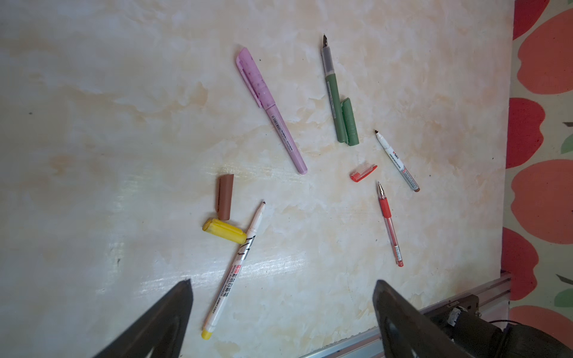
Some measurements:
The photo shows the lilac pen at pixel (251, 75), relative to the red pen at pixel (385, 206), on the left.
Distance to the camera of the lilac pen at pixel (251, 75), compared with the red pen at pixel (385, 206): closer.
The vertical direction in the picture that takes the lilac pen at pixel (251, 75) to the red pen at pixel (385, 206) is down.
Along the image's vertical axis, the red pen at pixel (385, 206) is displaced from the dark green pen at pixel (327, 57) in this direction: down.
